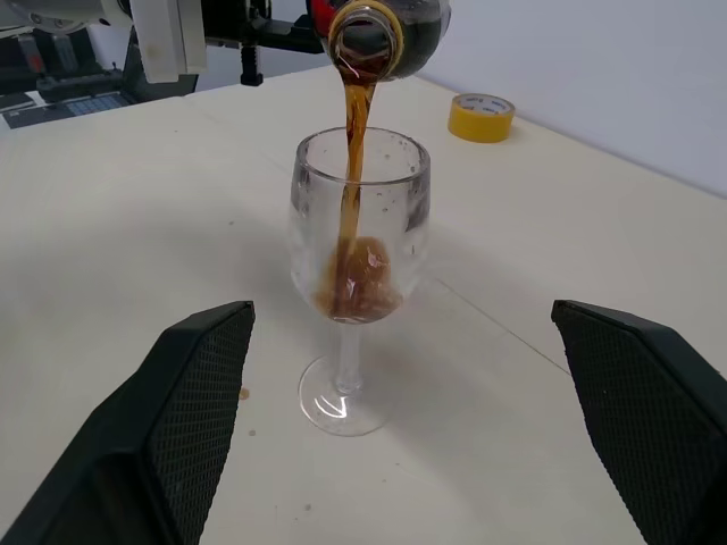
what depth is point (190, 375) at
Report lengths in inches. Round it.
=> 3 in.
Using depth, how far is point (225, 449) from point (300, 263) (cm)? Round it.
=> 14 cm.
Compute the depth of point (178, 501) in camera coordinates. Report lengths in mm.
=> 64 mm.
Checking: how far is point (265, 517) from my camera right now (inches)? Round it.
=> 9 in.
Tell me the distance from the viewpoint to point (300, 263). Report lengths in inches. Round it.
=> 8 in.
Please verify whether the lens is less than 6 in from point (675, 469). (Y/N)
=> Y.
